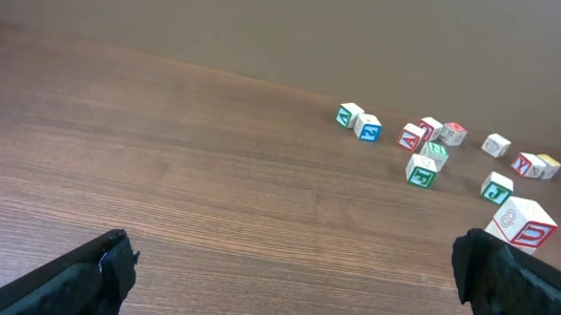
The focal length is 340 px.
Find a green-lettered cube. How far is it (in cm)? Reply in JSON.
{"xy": [420, 168], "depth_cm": 44.7}
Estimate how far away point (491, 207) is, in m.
0.46
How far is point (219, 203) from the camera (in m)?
0.34
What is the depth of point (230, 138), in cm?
43.5
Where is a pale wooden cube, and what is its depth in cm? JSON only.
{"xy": [525, 225], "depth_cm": 29.3}
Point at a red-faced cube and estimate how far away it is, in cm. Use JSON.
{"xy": [411, 134], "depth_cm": 53.0}
